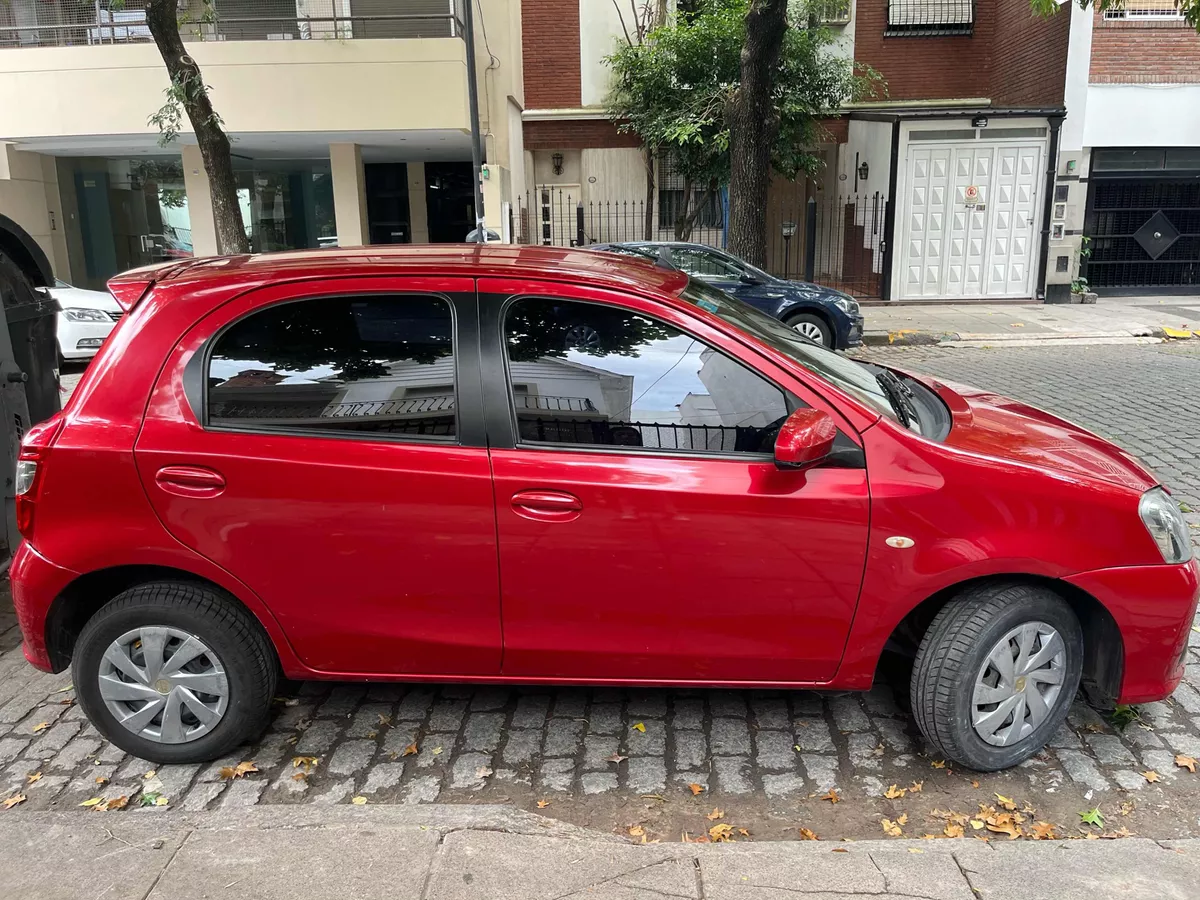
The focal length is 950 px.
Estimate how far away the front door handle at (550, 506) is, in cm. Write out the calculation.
Endpoints: (510, 504), (582, 507)
Actual size ≈ 23.6 cm
Apparent size = √((582 - 510)² + (507 - 504)²) = 72 px
Distance = focal length · actual size / apparent size = 950 · 23.6 / 72 = 311.4 cm
